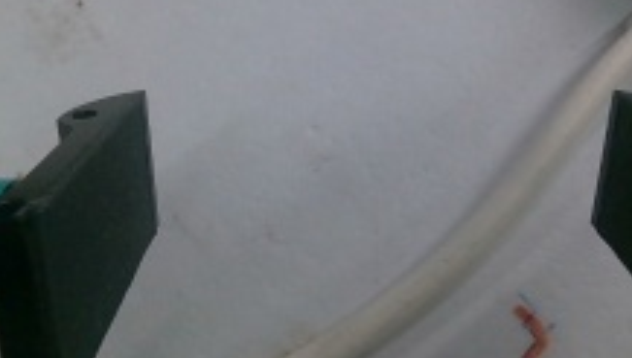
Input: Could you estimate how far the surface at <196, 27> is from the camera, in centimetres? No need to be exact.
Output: 16 cm
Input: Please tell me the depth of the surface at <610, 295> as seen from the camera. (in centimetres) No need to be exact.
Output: 13 cm
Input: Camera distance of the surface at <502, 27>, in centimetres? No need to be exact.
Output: 16 cm
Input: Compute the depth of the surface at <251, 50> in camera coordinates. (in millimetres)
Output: 161 mm
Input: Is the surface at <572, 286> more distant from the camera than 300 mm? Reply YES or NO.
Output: NO
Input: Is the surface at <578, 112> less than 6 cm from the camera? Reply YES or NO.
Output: NO
